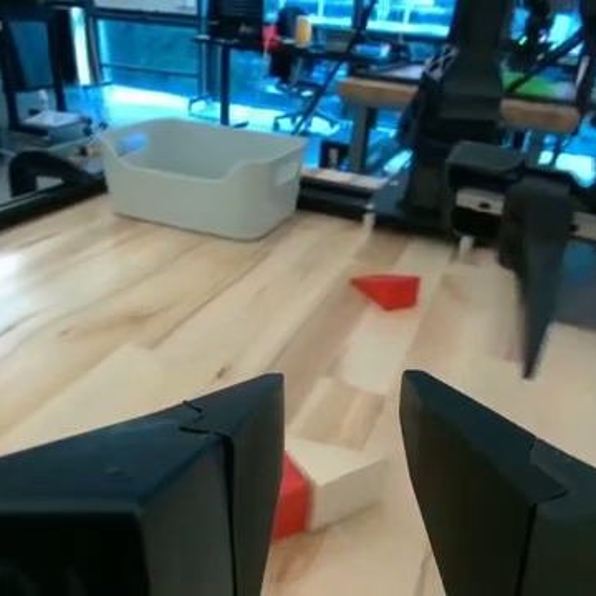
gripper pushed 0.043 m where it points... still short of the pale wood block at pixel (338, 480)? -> Yes
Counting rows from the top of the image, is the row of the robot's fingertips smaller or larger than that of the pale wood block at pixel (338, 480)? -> Smaller
